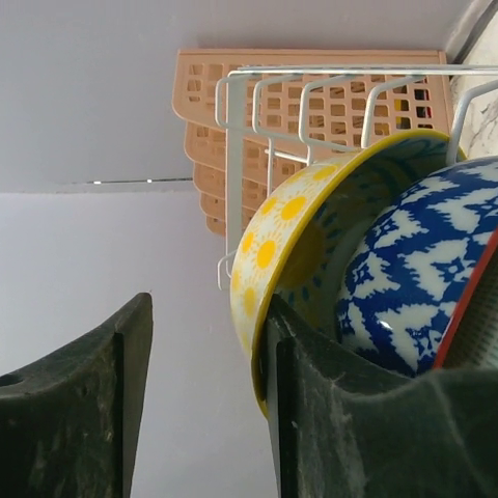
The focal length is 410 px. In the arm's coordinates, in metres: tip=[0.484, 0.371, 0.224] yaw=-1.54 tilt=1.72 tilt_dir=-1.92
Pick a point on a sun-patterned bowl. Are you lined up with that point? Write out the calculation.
Sun-patterned bowl: pixel (287, 251)
Where the gripper would land if lowered vertically: (236, 303)
Gap right in the picture ≈ -0.010 m (measured in the arm's xy plane; from this camera angle, the point appears right of the landing spot)
Gap up in the picture ≈ -0.028 m (measured in the arm's xy plane; from this camera angle, the point appears above the landing spot)
Picture right, in the arm's axes = (cos(yaw), sin(yaw)) = (cos(-1.54), sin(-1.54)) = (0.031, -1.000)
Picture up, in the arm's axes = (-sin(yaw), cos(yaw)) = (1.000, 0.031)
Move = gap right × picture right + gap up × picture up = -0.010 × (0.031, -1.000) + (-0.028) × (1.000, 0.031) = (-0.028, 0.009) m
Target = tip + move = (0.484, 0.371) + (-0.028, 0.009) = (0.456, 0.380) m
Length of the move = √((-0.028)² + 0.009²) = 0.029 m
Lined up (within 0.02 m)? 0.029 ≥ 0.02, so no
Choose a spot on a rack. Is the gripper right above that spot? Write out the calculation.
Rack: pixel (229, 103)
Where the gripper would land if lowered vertically: (236, 303)
Gap right in the picture ≈ 0.168 m
Gap up in the picture ≈ -0.042 m (measured in the arm's xy plane; from this camera angle, the point appears above the landing spot)
Picture right, in the arm's axes = (cos(yaw), sin(yaw)) = (cos(-1.54), sin(-1.54)) = (0.031, -1.000)
Picture up, in the arm's axes = (-sin(yaw), cos(yaw)) = (1.000, 0.031)
Move = gap right × picture right + gap up × picture up = 0.168 × (0.031, -1.000) + (-0.042) × (1.000, 0.031) = (-0.037, -0.169) m
Target = tip + move = (0.484, 0.371) + (-0.037, -0.169) = (0.447, 0.202) m
Length of the move = √((-0.037)² + (-0.169)²) = 0.173 m
Lined up (within 0.02 m)? 0.173 ≥ 0.02, so no
